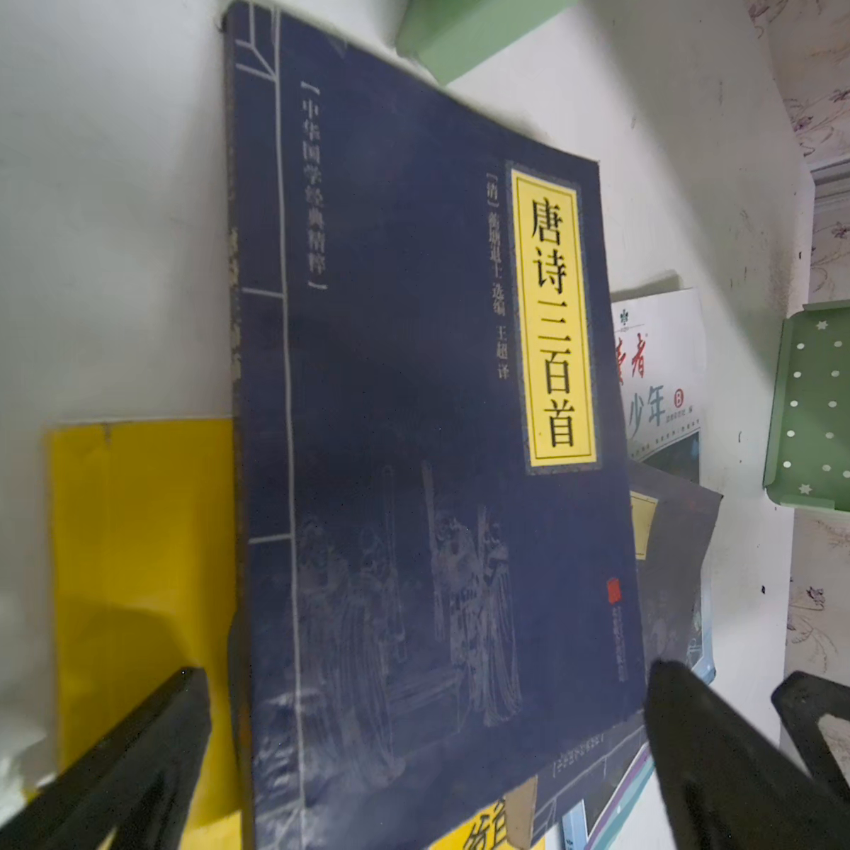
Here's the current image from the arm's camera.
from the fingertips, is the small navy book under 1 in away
Nope
